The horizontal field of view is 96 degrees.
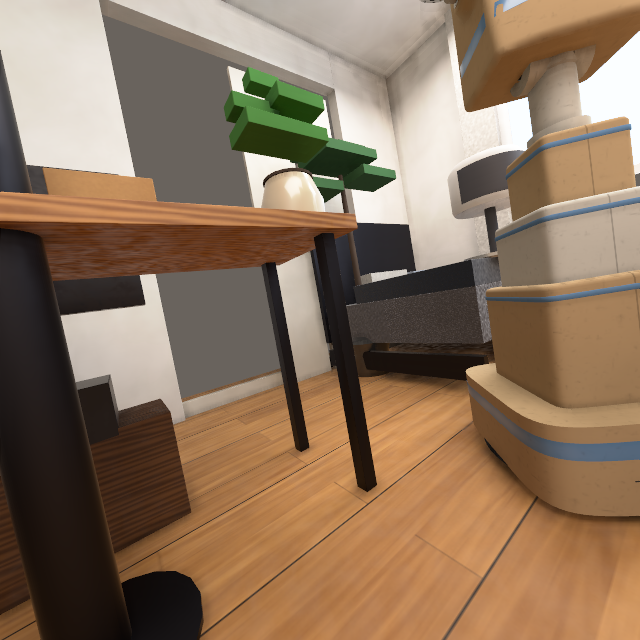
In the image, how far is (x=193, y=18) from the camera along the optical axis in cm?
180.1

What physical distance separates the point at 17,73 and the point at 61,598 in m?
2.067

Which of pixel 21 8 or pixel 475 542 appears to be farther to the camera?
pixel 21 8

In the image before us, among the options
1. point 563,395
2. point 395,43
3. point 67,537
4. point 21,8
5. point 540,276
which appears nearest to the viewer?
point 67,537

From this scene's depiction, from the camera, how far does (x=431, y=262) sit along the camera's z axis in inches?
111.66

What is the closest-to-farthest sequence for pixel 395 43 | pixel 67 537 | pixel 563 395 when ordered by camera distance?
pixel 67 537 → pixel 563 395 → pixel 395 43

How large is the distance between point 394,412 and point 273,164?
72.12 inches

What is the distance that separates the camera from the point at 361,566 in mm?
556

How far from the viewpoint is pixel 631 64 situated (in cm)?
159.5

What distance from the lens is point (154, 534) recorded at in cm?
74.8

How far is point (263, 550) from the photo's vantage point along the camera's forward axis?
25.01 inches

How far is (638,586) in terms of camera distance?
0.442 m

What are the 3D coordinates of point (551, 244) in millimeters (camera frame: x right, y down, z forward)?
(520, -169, 636)

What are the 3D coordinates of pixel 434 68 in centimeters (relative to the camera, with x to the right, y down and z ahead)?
(100.8, -221.5, 249.7)

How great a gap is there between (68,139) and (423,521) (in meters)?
2.146

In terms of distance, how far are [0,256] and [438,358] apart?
4.874 ft

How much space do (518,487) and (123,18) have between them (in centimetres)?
285.8

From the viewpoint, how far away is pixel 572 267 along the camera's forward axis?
0.630m

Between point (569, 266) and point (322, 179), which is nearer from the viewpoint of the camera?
point (569, 266)

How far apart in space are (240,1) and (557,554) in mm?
3130

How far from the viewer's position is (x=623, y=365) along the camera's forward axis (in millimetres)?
598

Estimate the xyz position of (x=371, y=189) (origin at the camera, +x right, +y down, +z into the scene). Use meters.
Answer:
(0.385, -0.975, 2.118)

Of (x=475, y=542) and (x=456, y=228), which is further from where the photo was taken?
(x=456, y=228)
